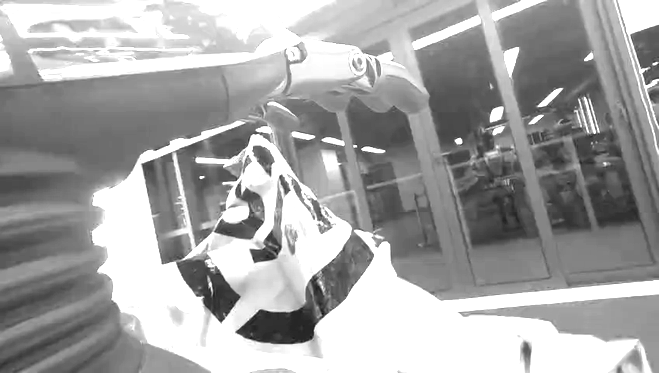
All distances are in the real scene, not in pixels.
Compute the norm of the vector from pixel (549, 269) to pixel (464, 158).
approx. 1.09 meters
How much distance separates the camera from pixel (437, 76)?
approx. 2.93 meters
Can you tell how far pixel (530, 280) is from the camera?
approx. 2.68 meters
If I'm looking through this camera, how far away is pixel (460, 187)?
approx. 2.90 meters
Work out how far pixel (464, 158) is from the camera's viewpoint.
approx. 2.88 meters
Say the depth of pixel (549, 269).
approx. 2.64 meters
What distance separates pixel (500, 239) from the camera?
approx. 2.79 meters
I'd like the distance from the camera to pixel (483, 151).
approx. 2.82 meters
